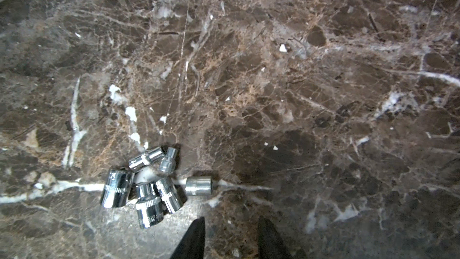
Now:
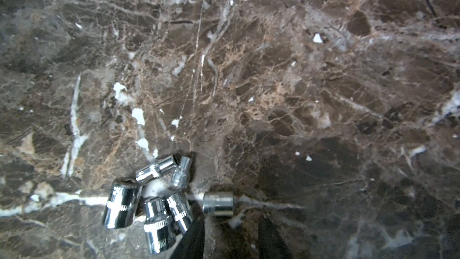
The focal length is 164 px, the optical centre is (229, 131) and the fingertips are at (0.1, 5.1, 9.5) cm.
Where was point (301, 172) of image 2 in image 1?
[269, 159]
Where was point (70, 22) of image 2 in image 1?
[70, 31]
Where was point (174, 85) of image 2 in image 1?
[162, 87]
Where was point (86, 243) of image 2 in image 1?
[85, 224]
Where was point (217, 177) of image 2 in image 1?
[199, 165]
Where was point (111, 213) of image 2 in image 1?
[107, 194]
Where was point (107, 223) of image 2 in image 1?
[104, 203]
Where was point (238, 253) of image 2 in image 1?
[217, 228]
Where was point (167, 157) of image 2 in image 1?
[156, 147]
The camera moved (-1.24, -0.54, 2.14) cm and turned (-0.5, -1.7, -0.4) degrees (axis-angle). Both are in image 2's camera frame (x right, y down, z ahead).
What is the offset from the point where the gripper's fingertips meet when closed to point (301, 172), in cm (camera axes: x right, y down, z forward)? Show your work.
Match in image 1: (269, 159)
Lens distortion: small
With the camera's turn undone = (269, 159) rotated by (0.5, 1.7, 0.4) degrees = (274, 158)
Disparity in x = 274 - 301 = -27 px
Pixels from centre = 274 - 229 = 45 px
Depth = (focal length * move right - pixels from centre * move ahead) / disparity = (164 * (-1.24) - 45 * 2.14) / (-27) = (-203.36 - 96.3) / (-27) = -299.66 / (-27) = 11.1 cm
Right of the camera: about 4.9 cm
Down from the camera: about 2.6 cm
Offset = (right, down, depth) - fingertips = (4.9, 2.6, 11.1) - (0.1, 5.1, 9.5) = (4.8, -2.5, 1.6) cm
If I closed now, would that point be between the fingertips? no
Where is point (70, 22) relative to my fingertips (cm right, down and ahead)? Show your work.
Match in image 1: (70, 31)
Lens distortion: small
With the camera's turn undone = (70, 31) rotated by (0.5, 1.7, 0.4) degrees = (79, 31)
Disparity in x = 79 - 70 = 9 px, too small to triangulate
Depth: about 12.8 cm
Right of the camera: about -12.4 cm
Down from the camera: about -8.0 cm
Offset = (right, down, depth) - fingertips = (-12.4, -8.0, 12.8) - (0.1, 5.1, 9.5) = (-12.5, -13.1, 3.3) cm
If I closed now, would that point be between the fingertips? no
